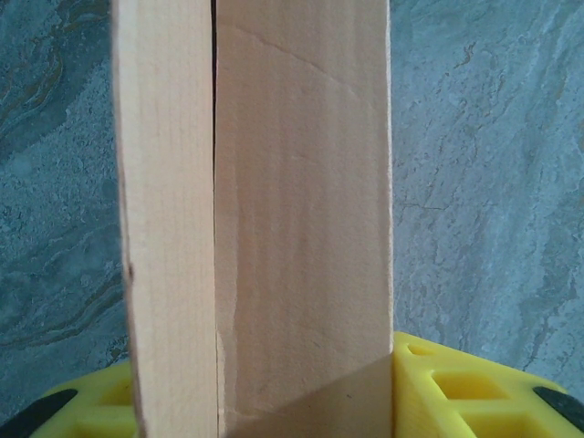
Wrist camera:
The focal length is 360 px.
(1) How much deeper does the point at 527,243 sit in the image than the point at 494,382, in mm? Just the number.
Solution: 105
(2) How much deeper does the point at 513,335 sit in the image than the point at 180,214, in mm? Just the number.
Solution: 111
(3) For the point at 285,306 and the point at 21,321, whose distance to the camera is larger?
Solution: point at 21,321
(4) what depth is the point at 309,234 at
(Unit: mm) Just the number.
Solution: 74
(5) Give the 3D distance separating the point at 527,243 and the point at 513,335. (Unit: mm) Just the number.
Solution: 45
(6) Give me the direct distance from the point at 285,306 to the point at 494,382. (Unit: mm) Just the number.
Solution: 42
